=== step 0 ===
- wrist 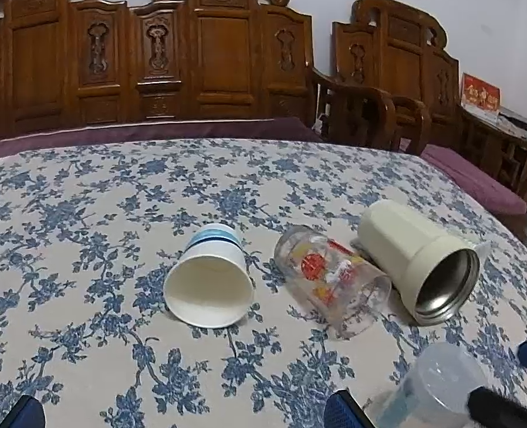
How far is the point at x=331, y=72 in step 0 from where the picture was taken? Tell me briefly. Approximately 58.4 inches.
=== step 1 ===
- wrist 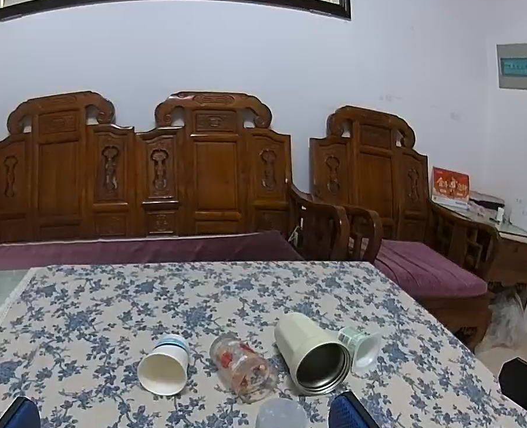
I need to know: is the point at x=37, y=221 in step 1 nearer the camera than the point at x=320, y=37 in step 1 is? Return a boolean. True
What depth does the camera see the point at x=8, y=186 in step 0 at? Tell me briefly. Depth: 19.2 inches.
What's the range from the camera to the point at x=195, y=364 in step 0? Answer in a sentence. It's 10.0 inches away.
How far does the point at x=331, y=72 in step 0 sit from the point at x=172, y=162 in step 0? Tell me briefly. roughly 44.4 inches
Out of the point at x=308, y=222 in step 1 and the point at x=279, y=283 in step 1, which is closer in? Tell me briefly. The point at x=279, y=283 in step 1, I think.
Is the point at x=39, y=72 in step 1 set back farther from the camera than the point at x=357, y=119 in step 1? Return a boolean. False
